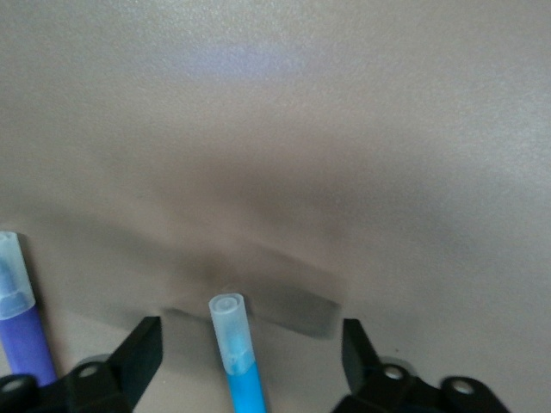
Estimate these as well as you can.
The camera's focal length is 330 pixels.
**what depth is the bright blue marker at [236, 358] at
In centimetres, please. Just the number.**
15.4

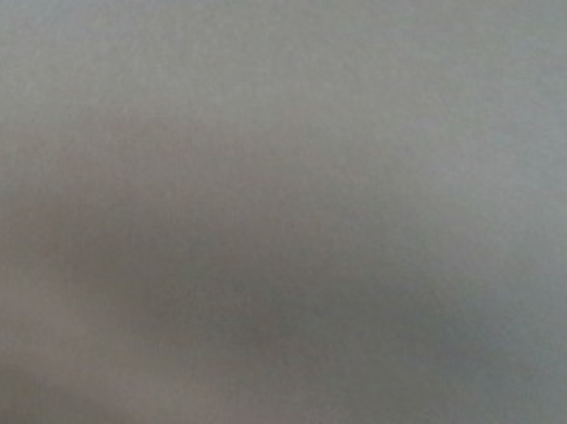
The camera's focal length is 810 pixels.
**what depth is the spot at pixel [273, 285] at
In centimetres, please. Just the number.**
18.9

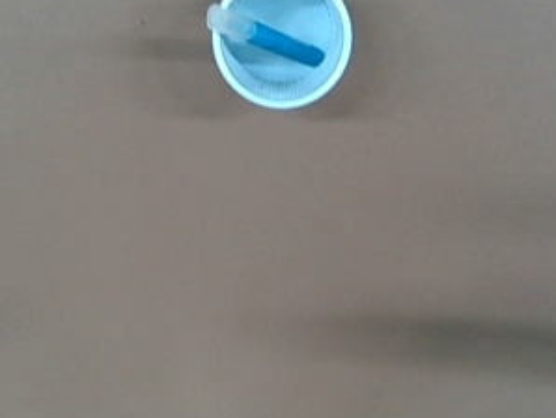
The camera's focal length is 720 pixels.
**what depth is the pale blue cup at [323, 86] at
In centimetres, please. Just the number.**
47.1

